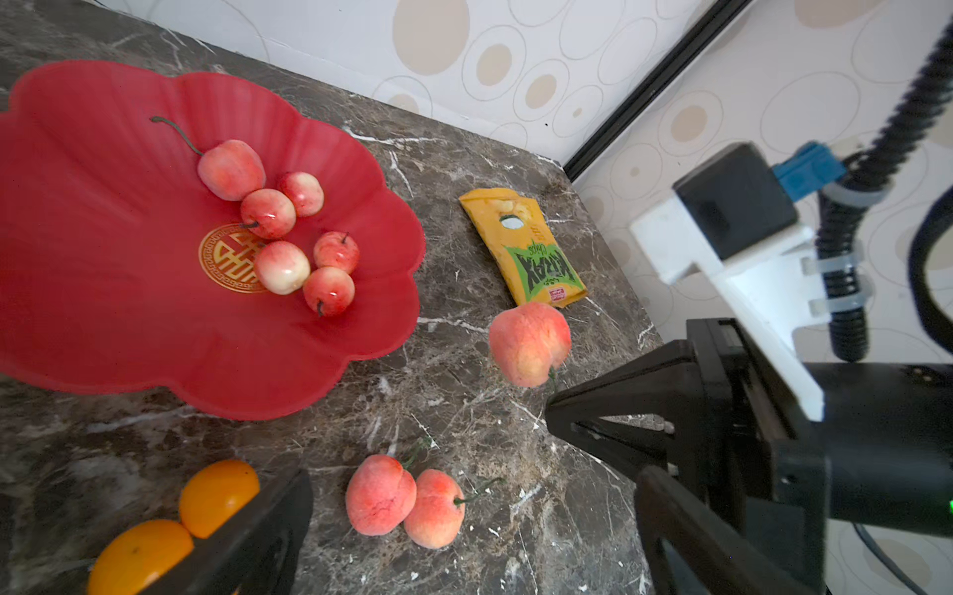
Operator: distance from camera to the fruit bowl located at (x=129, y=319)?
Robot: 192 mm.
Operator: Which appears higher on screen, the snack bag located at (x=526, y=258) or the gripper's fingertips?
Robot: The snack bag located at (x=526, y=258).
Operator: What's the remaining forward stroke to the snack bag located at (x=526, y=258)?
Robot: 349 mm.
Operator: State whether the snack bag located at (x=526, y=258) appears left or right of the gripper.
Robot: Right.
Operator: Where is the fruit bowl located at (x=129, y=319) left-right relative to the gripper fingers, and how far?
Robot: Left 197 mm.
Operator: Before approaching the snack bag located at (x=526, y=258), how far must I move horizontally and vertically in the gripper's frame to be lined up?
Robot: Right 73 mm and down 67 mm.
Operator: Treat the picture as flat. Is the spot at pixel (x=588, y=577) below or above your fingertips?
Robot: Below.
